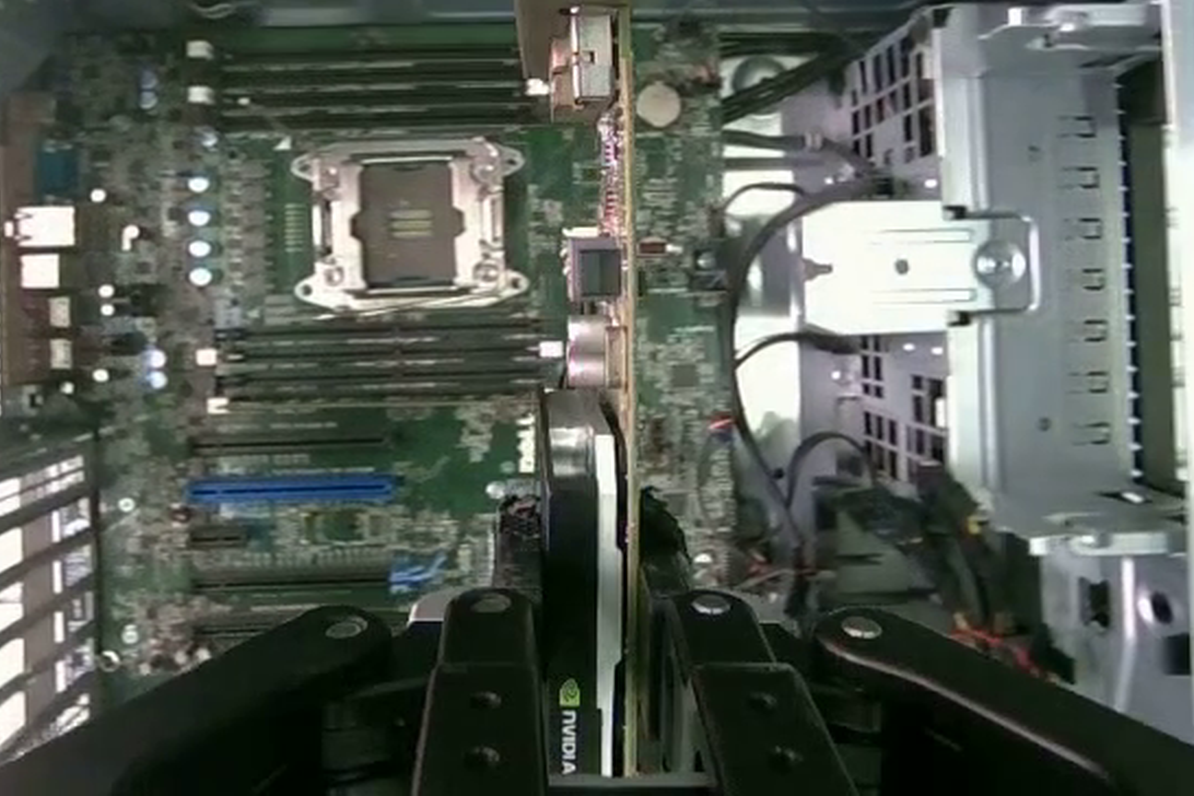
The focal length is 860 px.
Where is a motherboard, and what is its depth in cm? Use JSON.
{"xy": [309, 248], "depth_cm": 38.6}
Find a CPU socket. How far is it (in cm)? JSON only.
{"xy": [405, 211], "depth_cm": 38.7}
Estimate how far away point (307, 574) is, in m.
0.384
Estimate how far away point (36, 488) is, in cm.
33.4
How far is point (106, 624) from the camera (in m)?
0.382
